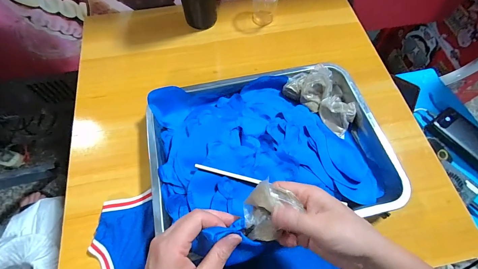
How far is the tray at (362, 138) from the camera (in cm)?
40.5
